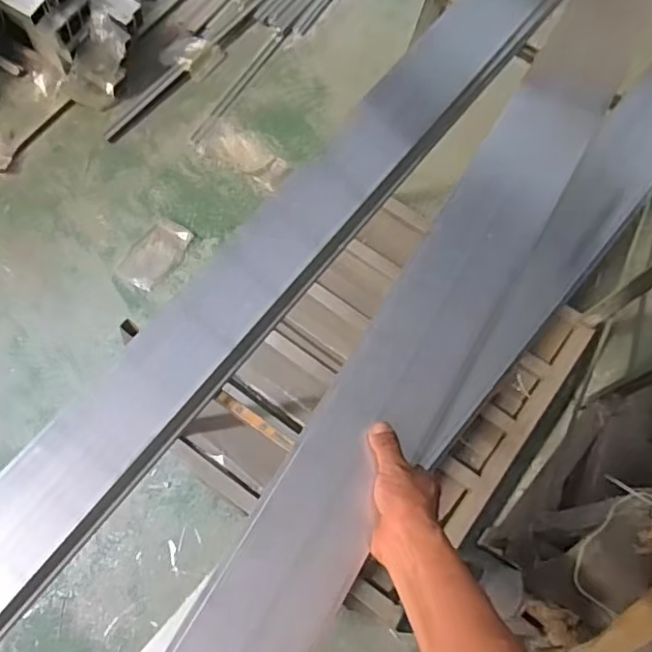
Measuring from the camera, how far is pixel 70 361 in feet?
4.68

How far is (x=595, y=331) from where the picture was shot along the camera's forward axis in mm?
1581

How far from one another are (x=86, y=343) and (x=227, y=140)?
0.71 m

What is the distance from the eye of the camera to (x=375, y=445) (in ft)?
2.01

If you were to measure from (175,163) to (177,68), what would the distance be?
0.31 m

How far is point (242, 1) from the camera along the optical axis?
1938 mm

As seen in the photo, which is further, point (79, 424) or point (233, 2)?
point (233, 2)

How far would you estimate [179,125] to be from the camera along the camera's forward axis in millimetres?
1737

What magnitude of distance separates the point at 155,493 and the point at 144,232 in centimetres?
70.0

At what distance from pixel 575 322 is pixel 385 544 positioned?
47.64 inches

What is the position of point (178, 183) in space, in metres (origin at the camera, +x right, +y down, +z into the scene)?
(-0.419, -0.389, 1.688)

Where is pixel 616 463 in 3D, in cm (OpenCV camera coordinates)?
(62.1, 31.0, 142.2)

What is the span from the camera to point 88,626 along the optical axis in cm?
122.0

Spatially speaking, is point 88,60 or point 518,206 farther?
point 88,60

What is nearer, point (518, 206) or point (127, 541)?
point (518, 206)

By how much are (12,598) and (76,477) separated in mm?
163

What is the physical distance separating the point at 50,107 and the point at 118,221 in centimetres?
40.8

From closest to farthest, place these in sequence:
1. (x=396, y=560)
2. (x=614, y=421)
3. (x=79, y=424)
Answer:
(x=396, y=560) → (x=79, y=424) → (x=614, y=421)

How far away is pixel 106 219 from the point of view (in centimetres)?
160.9

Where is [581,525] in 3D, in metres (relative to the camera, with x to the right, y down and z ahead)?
(0.419, 0.343, 1.070)

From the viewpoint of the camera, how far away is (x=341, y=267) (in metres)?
1.53

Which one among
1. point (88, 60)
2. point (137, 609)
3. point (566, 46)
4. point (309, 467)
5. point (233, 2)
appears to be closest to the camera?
point (309, 467)

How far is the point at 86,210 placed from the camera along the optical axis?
1614 mm
